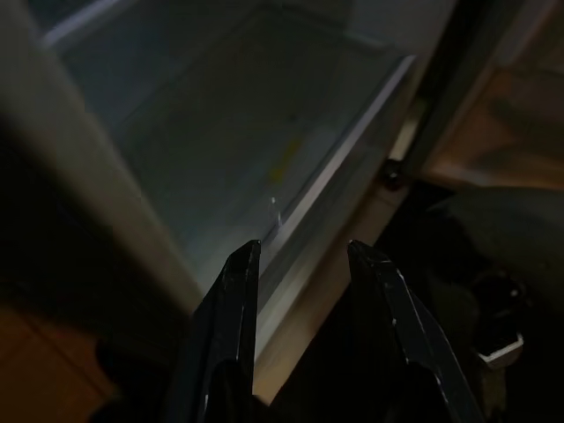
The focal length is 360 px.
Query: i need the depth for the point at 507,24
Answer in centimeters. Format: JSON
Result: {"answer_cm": 40.8}
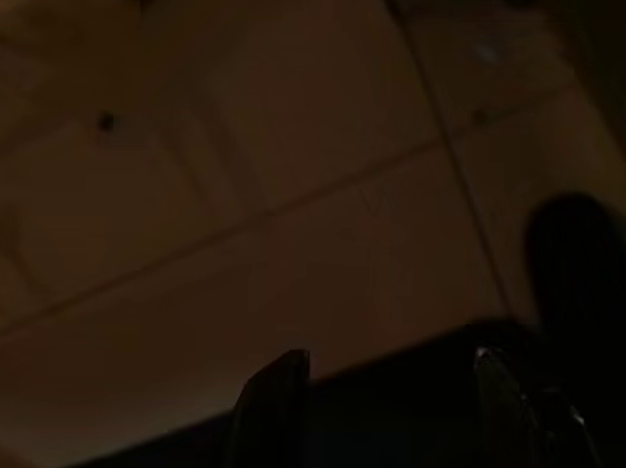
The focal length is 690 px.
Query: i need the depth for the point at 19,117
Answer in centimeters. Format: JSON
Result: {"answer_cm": 94.2}
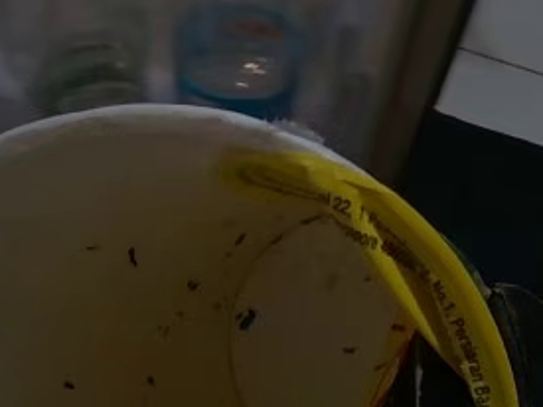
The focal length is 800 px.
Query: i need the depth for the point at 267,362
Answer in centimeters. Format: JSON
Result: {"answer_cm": 16.2}
